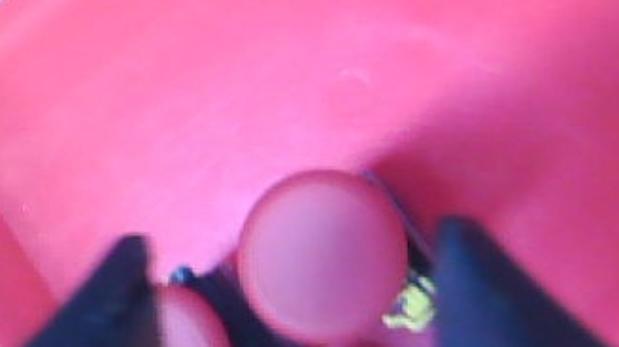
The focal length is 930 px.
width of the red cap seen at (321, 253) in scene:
37 millimeters
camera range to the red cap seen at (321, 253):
203 millimeters
